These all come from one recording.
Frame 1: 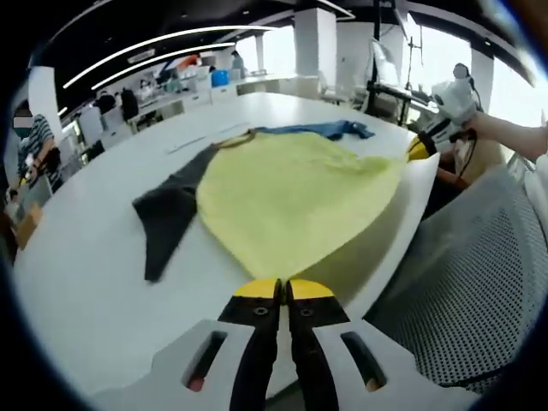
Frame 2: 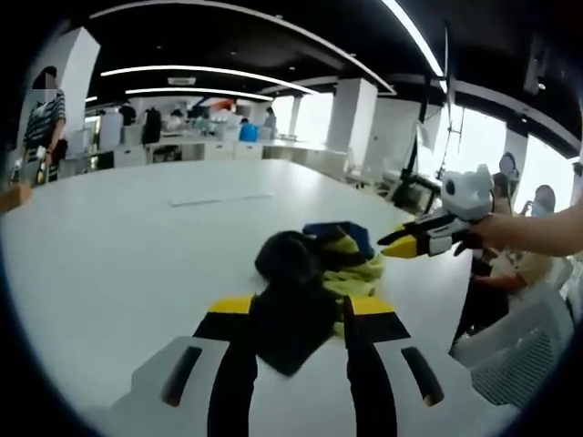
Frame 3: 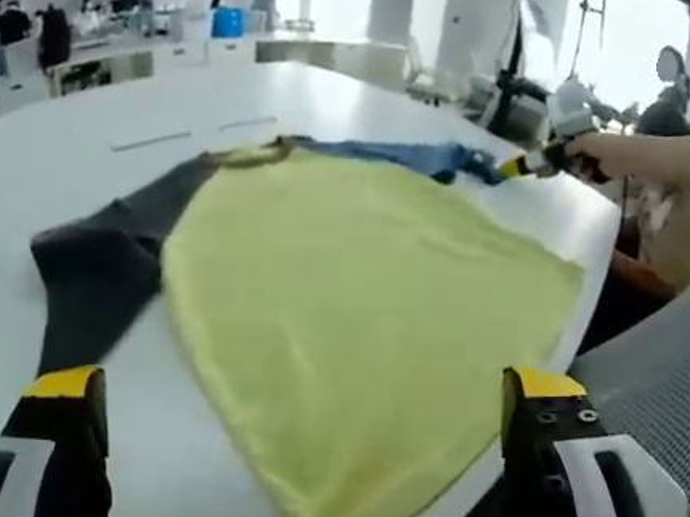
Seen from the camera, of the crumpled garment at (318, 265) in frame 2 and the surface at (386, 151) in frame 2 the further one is the surface at (386, 151) in frame 2.
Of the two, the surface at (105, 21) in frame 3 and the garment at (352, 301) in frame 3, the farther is the surface at (105, 21) in frame 3.
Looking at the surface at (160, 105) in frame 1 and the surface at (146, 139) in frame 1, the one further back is the surface at (160, 105) in frame 1.
